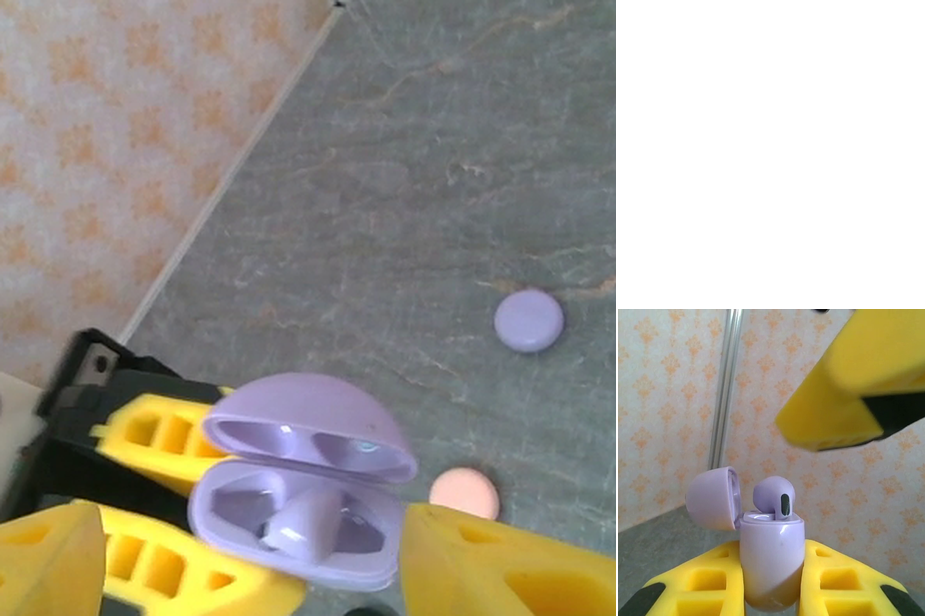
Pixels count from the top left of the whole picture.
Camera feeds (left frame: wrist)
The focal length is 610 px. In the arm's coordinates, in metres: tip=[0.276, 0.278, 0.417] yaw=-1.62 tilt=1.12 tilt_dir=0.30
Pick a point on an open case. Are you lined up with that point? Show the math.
Open case: at (308, 514)
Spot straight below the gripper: (377, 564)
Gap right in the image ≈ -0.009 m
Gap up in the image ≈ 0.010 m
Image right, in the arm's axes = (cos(yaw), sin(yaw)) = (cos(-1.62), sin(-1.62)) = (-0.049, -0.999)
Image up, in the arm's axes = (-sin(yaw), cos(yaw)) = (0.999, -0.049)
Move = gap right × image right + gap up × image up = -0.009 × (-0.049, -0.999) + 0.010 × (0.999, -0.049) = (0.010, 0.009) m
Goal = tip + move = (0.276, 0.278) + (0.010, 0.009) = (0.286, 0.287) m
Length of the move = √(0.010² + 0.009²) = 0.013 m
Lined up (within 0.02 m)? 0.013 < 0.02, so yes
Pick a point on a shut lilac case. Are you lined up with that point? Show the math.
Shut lilac case: at (529, 321)
Spot straight below the gripper: (377, 564)
Gap right in the image ≈ -0.002 m
Gap up in the image ≈ 0.208 m
Image right, in the arm's axes = (cos(yaw), sin(yaw)) = (cos(-1.62), sin(-1.62)) = (-0.049, -0.999)
Image up, in the arm's axes = (-sin(yaw), cos(yaw)) = (0.999, -0.049)
Move = gap right × image right + gap up × image up = -0.002 × (-0.049, -0.999) + 0.208 × (0.999, -0.049) = (0.208, -0.008) m
Goal = tip + move = (0.276, 0.278) + (0.208, -0.008) = (0.484, 0.270) m
Length of the move = √(0.208² + (-0.008)²) = 0.208 m
Lined up (within 0.02 m)? 0.208 ≥ 0.02, so no
